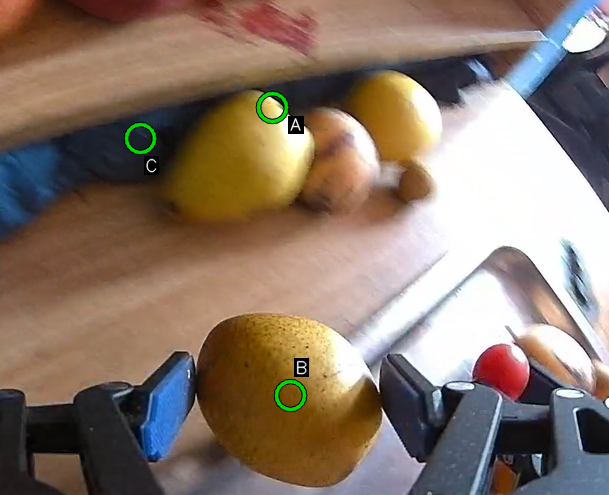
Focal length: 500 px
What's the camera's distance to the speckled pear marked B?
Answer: 0.131 meters or so.
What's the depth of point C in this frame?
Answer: I'd say 0.210 meters.
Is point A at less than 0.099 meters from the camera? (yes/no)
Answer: no
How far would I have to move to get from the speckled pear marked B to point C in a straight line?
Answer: 0.137 meters or so.
